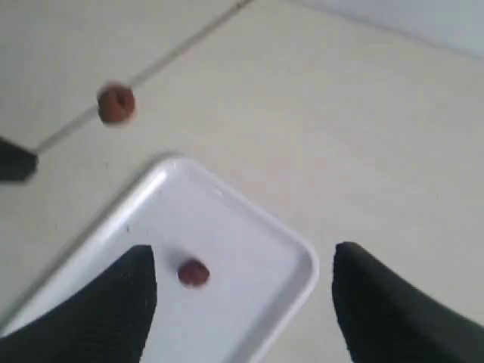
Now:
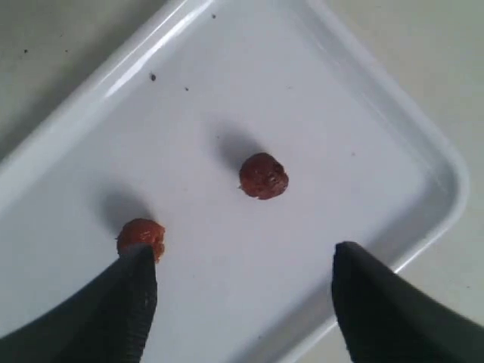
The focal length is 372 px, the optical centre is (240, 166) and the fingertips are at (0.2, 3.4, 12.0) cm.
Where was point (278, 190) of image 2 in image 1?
[204, 280]
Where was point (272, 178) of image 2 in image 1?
[199, 273]
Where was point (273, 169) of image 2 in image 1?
[199, 268]
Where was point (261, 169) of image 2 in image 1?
[191, 269]
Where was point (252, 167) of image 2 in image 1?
[185, 269]
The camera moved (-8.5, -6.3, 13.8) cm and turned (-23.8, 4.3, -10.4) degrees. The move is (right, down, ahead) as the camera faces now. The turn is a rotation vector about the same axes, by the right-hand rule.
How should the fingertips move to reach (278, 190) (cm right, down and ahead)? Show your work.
Same point in image 1: (204, 280)
Lens distortion: small
Without the rotation = (204, 280) rotated by (23.8, -4.3, 10.4) degrees = (171, 112)
Disparity in x = 171 - 278 = -107 px
Pixels from centre = 171 - 240 = -69 px
Depth = (focal length * move right - pixels from centre * move ahead) / disparity = (372 * (-8.5) - (-69) * 13.8) / (-107) = (-3162 - (-952.2)) / (-107) = -2209.8 / (-107) = 20.7 cm
Right of the camera = (x - centre x) * depth / focal length = (278 - 240) * 20.7 / 372 = 2.1 cm
Down from the camera = (y - centre y) * depth / focal length = (190 - 166) * 20.7 / 372 = 1.3 cm
Offset = (right, down, depth) - fingertips = (2.1, 1.3, 20.7) - (0.2, 3.4, 12.0) = (1.9, -2.1, 8.7) cm
Between the fingers? no
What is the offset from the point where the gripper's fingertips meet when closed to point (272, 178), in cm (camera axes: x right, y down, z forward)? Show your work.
Same point in image 1: (199, 273)
Lens distortion: small
Without the rotation = (199, 273) rotated by (23.8, -4.3, 10.4) degrees = (167, 105)
Disparity in x = 167 - 272 = -105 px
Pixels from centre = 167 - 240 = -73 px
Depth = (focal length * move right - pixels from centre * move ahead) / disparity = (372 * (-8.5) - (-73) * 13.8) / (-105) = (-3162 - (-1007.4)) / (-105) = -2154.6 / (-105) = 20.5 cm
Right of the camera = (x - centre x) * depth / focal length = (272 - 240) * 20.5 / 372 = 1.8 cm
Down from the camera = (y - centre y) * depth / focal length = (178 - 166) * 20.5 / 372 = 0.7 cm
Offset = (right, down, depth) - fingertips = (1.8, 0.7, 20.5) - (0.2, 3.4, 12.0) = (1.6, -2.7, 8.5) cm
Between the fingers? no
